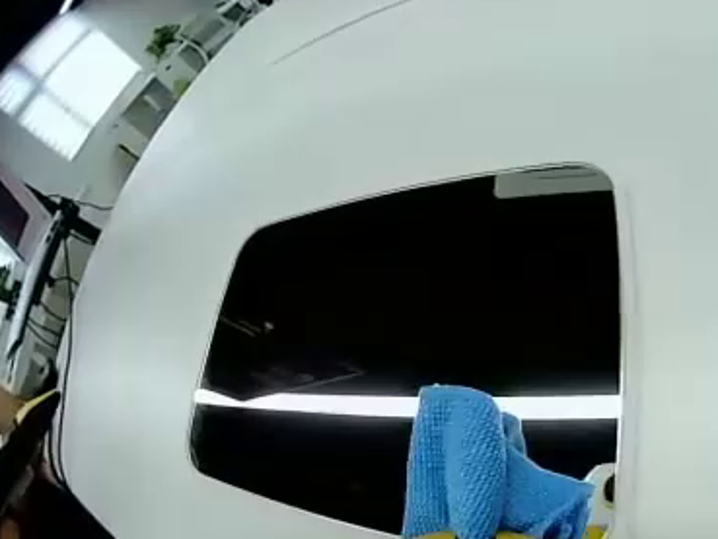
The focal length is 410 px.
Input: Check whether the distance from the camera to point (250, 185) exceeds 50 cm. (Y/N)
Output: N.
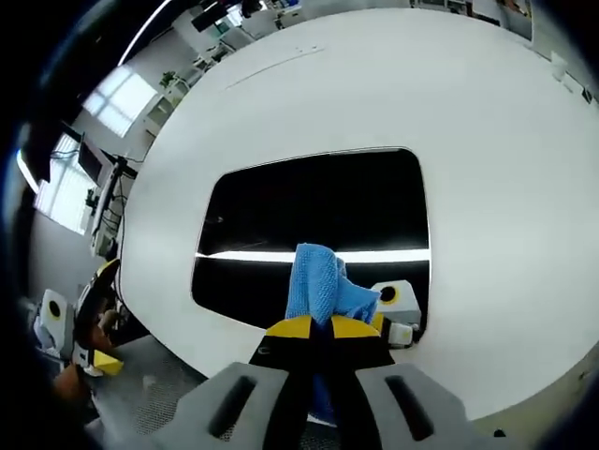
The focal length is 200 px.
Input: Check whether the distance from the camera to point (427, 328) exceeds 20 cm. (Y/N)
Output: N.
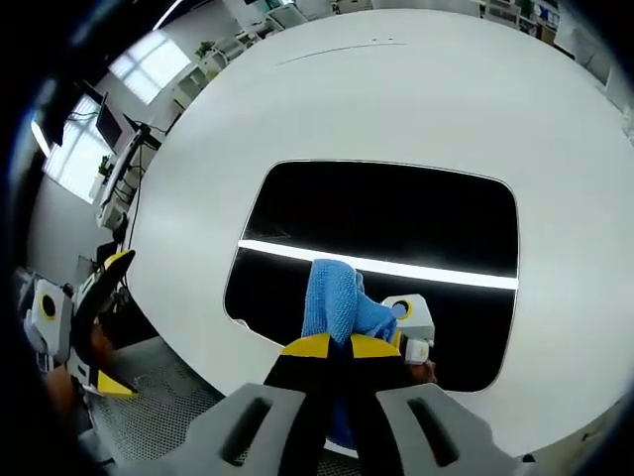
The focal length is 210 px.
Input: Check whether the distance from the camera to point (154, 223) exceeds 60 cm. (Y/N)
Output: N.
